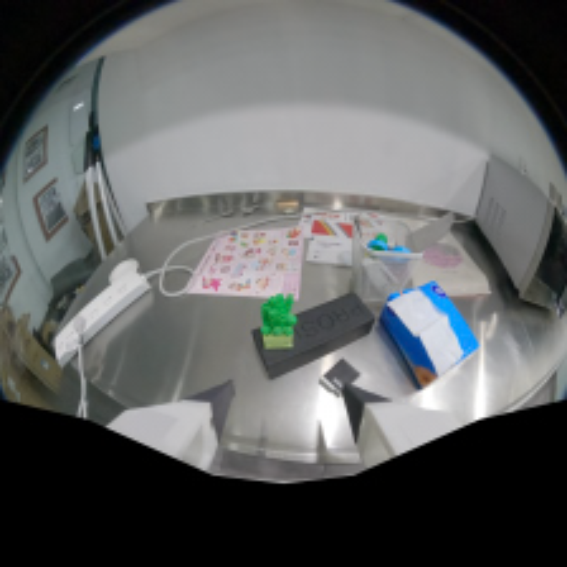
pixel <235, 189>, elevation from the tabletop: 5.0 centimeters.
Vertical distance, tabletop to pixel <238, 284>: 0.0 centimeters.
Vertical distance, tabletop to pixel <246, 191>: 4.6 centimeters.
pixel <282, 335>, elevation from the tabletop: 6.3 centimeters.
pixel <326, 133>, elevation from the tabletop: 21.0 centimeters.
